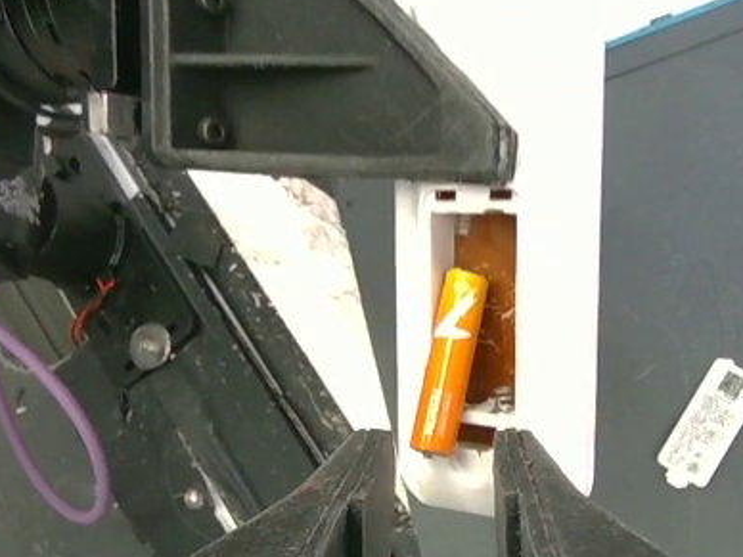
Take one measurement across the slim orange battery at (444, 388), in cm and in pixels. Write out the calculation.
True size: about 4.2 cm
Endpoints: (432, 452), (468, 272)
Apparent size = sqrt((468 - 432)^2 + (452 - 272)^2) = 184 px
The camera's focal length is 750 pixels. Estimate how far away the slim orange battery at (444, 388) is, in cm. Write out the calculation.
Depth = focal length * true size / apparent size = 750 * 4.2 / 184 = 17.1 cm
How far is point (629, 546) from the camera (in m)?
0.09
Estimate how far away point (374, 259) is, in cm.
39.9
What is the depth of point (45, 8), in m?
0.20
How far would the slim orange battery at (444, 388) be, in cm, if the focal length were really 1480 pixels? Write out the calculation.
Depth = focal length * true size / apparent size = 1480 * 4.2 / 184 = 33.8 cm
